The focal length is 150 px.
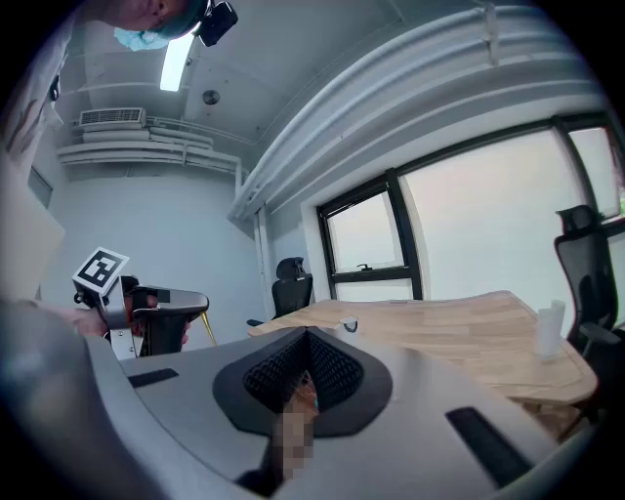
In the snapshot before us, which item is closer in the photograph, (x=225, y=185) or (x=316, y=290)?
(x=316, y=290)

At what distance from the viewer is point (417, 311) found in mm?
651

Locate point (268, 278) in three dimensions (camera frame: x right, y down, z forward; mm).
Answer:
(-561, 351, 1833)

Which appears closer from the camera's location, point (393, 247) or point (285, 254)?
point (393, 247)

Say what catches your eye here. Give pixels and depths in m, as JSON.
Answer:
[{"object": "cup", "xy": [348, 326], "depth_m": 0.501}]

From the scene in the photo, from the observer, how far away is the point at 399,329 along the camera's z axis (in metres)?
0.529

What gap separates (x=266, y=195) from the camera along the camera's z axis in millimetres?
1600

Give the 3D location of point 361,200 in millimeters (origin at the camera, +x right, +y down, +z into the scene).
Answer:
(489, -498, 1360)

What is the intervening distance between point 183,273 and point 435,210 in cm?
262.9

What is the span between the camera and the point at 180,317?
0.498ft

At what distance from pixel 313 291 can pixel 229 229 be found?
1509mm

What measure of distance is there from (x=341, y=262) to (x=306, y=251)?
1.381ft

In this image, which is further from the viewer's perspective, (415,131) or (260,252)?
(260,252)

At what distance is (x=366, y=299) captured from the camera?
1.401m

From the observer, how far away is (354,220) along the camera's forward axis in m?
1.495

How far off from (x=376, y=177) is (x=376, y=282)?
39.14 inches

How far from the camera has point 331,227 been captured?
1.716 metres

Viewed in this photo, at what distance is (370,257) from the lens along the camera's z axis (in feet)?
4.548
